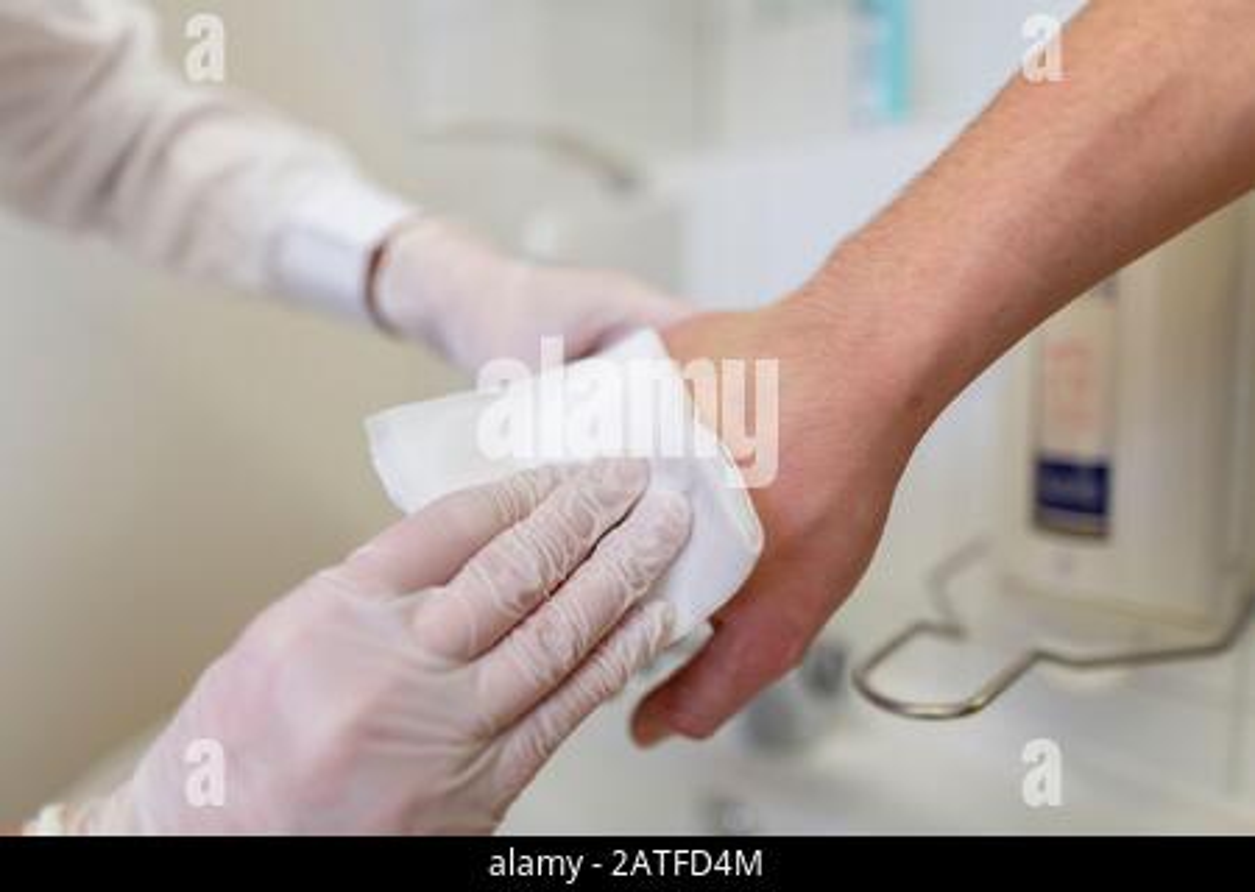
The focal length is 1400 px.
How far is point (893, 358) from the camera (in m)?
0.370
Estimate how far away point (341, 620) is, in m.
0.334
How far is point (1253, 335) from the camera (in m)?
0.460
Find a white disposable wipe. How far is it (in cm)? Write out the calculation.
Location: (581, 433)
Edges: (369, 419), (751, 503)
Size in pixels = √((751 − 369)² + (503 − 419)²) = 391 px
Real size ≈ 10.6 cm
Distance from the camera = focal length × real size / size in pixels = 1400 × 10.6 / 391 = 38.0 cm
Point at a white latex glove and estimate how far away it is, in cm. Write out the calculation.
Location: (425, 667)
Edges: (68, 829), (687, 517)
Size in pixels = √((687 − 68)² + (829 − 517)²) = 693 px
Real size ≈ 17.0 cm
Distance from the camera = focal length × real size / size in pixels = 1400 × 17.0 / 693 = 34.3 cm
